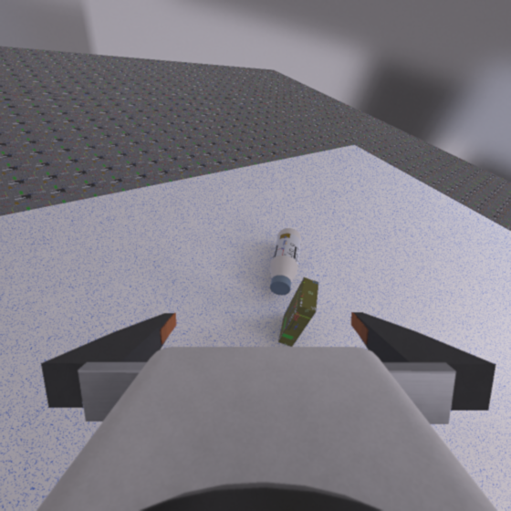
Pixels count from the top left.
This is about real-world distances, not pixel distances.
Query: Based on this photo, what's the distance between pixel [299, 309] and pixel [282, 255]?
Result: 13 cm
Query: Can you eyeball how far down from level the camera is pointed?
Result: 44°
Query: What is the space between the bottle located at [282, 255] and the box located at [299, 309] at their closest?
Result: 3 cm
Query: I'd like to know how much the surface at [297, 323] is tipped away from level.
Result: 90°
